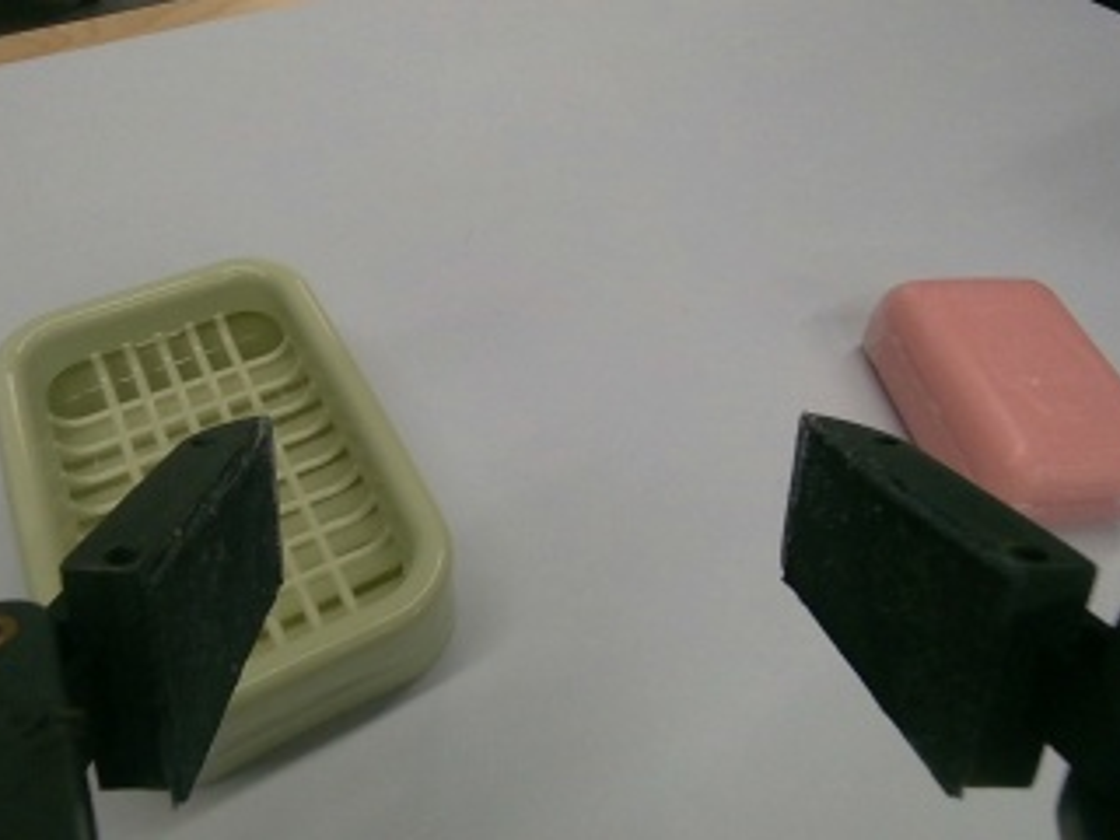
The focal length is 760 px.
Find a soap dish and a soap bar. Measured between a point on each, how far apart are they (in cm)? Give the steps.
Soap dish: pixel (327, 481), depth ≈ 19.4 cm
Soap bar: pixel (1027, 397), depth ≈ 20.3 cm
Offset in the image plane ≈ 18.8 cm
Depth offset = 20.3 - 19.4 = 0.9 cm
Total distance = √(offset in the image plane² + depth offset²) = √(18.8² + 0.9²) = 18.8 cm
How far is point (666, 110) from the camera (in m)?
0.33
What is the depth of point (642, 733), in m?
0.17
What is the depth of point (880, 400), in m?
0.24
